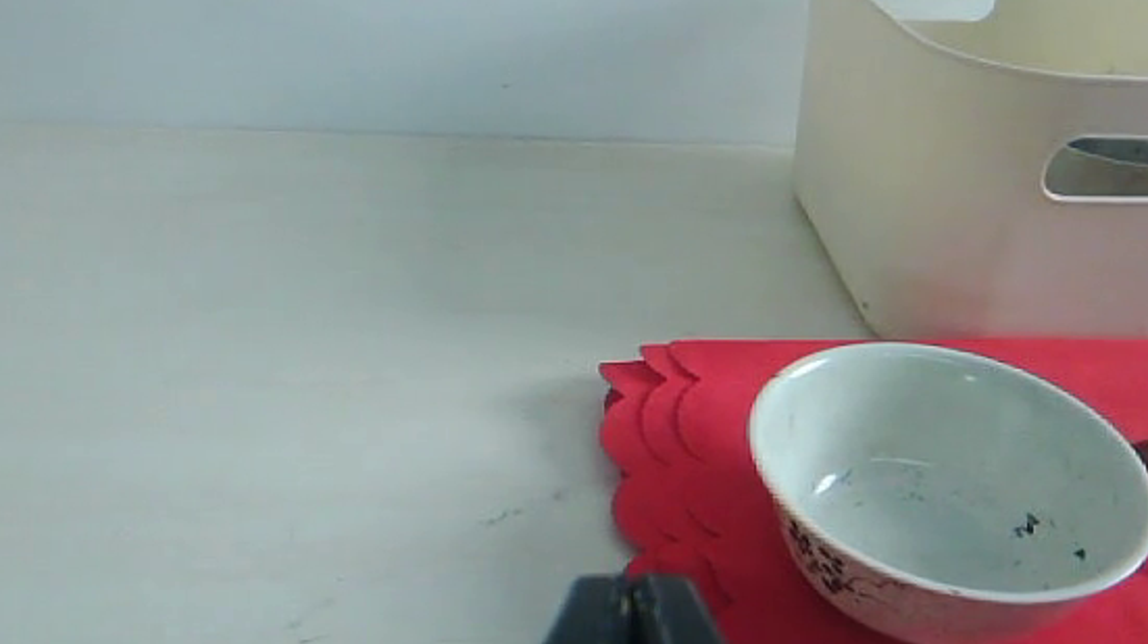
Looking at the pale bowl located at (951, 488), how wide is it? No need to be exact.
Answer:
The pale bowl located at (951, 488) is approximately 11 centimeters in width.
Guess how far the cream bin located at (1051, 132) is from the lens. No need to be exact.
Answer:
The range from the camera to the cream bin located at (1051, 132) is 38 centimeters.
